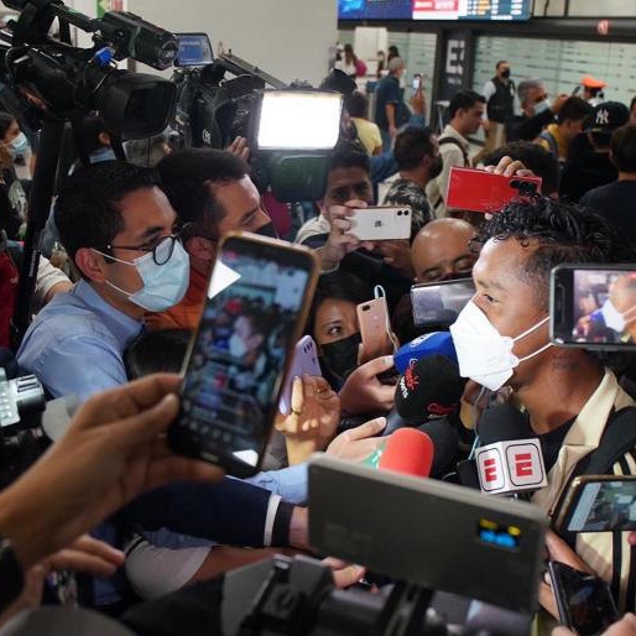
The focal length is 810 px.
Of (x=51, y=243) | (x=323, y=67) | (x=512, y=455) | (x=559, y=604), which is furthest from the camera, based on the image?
(x=323, y=67)

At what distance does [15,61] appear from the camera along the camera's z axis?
204 cm

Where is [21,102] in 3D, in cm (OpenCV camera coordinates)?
(-81, -59, 221)

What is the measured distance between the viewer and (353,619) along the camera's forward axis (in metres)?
0.69

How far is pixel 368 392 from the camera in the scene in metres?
2.02

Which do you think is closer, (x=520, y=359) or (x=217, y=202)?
(x=520, y=359)

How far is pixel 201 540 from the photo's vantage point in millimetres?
1551

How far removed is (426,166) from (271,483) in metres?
2.76

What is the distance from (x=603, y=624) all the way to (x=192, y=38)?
293 centimetres

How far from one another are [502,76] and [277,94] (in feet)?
20.4

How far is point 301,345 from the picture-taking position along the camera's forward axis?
6.37 feet

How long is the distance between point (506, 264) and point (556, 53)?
7.77 m

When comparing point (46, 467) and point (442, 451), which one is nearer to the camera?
point (46, 467)

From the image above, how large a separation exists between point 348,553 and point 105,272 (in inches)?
59.9

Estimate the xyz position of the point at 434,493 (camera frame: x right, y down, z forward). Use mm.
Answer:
(98, 147, 679)

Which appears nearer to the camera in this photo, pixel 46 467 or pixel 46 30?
pixel 46 467

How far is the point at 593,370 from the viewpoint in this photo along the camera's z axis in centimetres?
162

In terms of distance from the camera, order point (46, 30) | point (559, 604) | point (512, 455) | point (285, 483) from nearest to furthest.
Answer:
point (559, 604)
point (512, 455)
point (285, 483)
point (46, 30)

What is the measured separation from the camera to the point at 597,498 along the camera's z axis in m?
1.12

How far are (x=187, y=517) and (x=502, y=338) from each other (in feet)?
2.40

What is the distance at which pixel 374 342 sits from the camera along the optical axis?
216 centimetres

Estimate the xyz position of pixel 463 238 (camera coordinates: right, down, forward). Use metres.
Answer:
(0.46, -0.25, 2.54)

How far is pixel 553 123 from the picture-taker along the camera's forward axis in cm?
599
